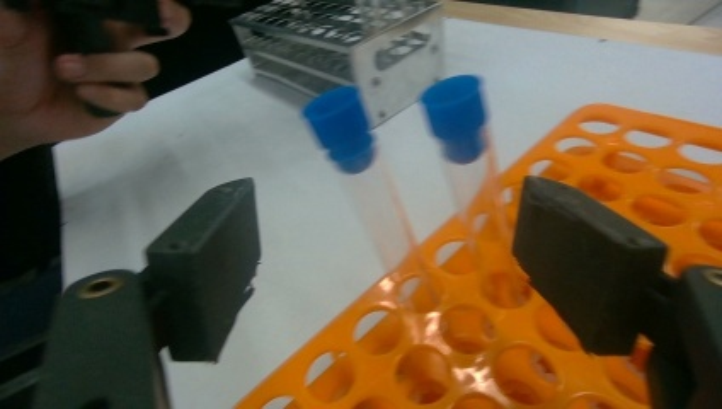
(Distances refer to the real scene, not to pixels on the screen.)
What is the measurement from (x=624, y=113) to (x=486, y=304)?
0.138m

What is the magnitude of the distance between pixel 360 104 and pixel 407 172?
0.609 ft

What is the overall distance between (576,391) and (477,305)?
38 mm

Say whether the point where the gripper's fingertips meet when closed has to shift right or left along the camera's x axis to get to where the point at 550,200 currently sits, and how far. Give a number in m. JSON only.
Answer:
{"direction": "right", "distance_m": 0.036}

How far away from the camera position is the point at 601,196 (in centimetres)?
16.1

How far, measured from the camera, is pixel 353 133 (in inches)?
3.72

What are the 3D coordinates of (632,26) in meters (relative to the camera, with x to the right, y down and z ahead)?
(0.298, -0.195, 0.402)

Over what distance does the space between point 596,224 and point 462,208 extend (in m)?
0.043

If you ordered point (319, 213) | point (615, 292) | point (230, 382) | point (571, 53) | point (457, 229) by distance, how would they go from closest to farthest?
point (615, 292), point (457, 229), point (230, 382), point (319, 213), point (571, 53)

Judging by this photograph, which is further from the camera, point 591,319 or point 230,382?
point 230,382

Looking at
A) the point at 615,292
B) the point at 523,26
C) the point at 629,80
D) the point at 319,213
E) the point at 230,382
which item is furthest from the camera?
the point at 523,26

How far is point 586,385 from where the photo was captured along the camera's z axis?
10.9 centimetres

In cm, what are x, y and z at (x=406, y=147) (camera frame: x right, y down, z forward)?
(3.7, -4.6, 29.8)

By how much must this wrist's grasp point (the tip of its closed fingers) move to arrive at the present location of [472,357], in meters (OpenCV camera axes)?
(0.028, 0.044, 0.009)

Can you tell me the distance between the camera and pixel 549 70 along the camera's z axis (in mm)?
333

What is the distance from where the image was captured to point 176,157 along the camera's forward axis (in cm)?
37.2

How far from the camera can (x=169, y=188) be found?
0.334 metres

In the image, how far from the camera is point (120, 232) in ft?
0.990

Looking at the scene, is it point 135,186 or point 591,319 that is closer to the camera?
point 591,319

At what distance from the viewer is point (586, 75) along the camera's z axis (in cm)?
31.4

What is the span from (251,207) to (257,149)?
267 mm

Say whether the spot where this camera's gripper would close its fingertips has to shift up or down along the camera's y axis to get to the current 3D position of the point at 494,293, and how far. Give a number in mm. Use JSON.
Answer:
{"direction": "down", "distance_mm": 27}

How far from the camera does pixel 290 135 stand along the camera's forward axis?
35.2cm

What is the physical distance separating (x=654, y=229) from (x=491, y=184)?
8.3 centimetres

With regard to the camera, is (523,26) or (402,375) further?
(523,26)

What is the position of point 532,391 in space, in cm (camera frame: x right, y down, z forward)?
(5.4, 5.8, 11.5)

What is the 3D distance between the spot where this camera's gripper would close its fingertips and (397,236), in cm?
1.2
